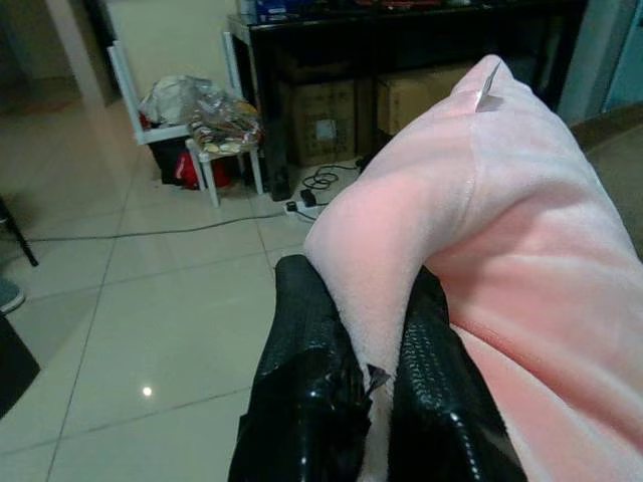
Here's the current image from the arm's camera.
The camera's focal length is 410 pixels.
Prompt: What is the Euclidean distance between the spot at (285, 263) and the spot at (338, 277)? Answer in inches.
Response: ~0.6 inches

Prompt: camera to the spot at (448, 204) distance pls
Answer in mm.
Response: ~85 millimetres

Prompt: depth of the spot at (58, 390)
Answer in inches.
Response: ~39.1 inches

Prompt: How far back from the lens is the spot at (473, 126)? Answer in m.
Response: ~0.117 metres

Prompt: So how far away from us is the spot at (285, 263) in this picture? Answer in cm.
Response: ~8.1 centimetres

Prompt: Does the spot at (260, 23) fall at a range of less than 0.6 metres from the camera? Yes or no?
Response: No

